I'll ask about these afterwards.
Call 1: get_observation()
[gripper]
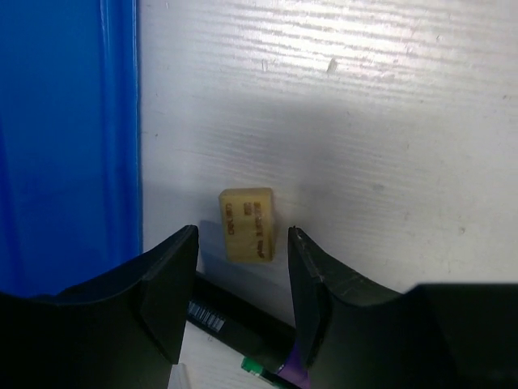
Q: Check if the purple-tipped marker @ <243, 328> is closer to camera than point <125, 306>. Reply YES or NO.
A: NO
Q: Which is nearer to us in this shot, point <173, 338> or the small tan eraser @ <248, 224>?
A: point <173, 338>
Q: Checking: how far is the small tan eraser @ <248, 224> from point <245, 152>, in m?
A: 0.03 m
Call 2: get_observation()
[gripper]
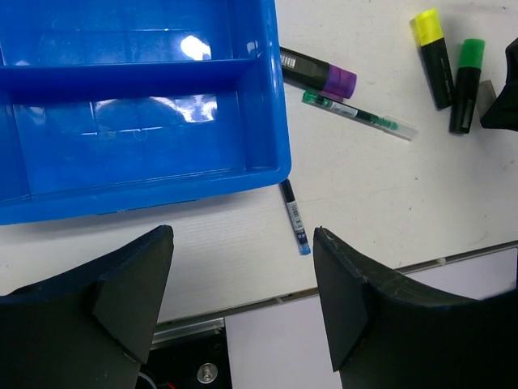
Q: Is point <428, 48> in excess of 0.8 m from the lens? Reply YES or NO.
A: NO
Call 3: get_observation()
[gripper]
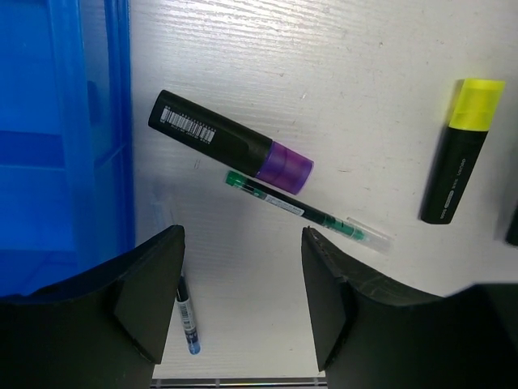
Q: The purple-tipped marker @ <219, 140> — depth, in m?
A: 0.19 m
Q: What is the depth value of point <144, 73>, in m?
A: 0.19 m
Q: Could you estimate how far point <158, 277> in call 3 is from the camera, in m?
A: 0.11 m
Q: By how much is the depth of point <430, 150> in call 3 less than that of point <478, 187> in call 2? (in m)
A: 0.17 m
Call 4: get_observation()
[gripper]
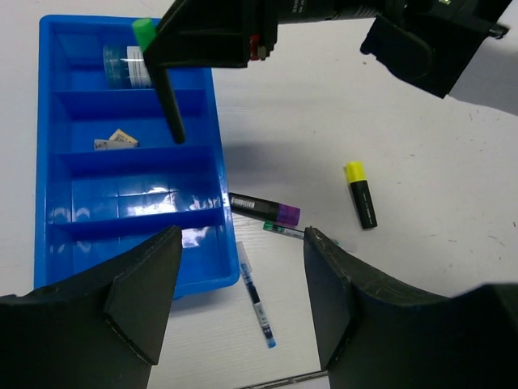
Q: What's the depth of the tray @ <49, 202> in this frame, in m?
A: 0.33 m
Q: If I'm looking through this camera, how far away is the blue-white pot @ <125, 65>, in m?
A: 0.40 m
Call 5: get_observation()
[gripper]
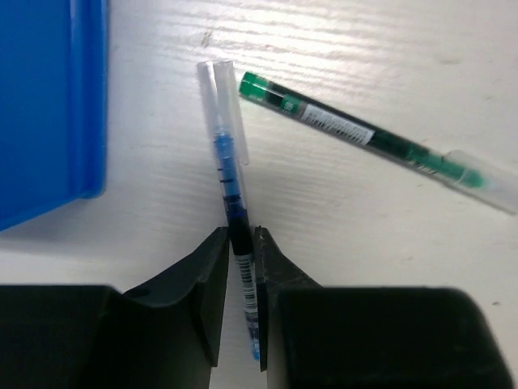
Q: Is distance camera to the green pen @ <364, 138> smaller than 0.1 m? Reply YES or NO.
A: NO
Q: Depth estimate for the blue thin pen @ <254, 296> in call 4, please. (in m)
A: 0.42 m
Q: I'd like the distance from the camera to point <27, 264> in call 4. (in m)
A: 0.38 m
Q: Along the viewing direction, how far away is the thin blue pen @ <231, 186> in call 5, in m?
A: 0.14 m
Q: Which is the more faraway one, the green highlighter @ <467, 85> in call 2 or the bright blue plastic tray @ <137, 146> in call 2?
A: the green highlighter
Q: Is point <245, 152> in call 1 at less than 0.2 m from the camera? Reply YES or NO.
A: YES
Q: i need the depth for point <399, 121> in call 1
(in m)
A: 0.13 m
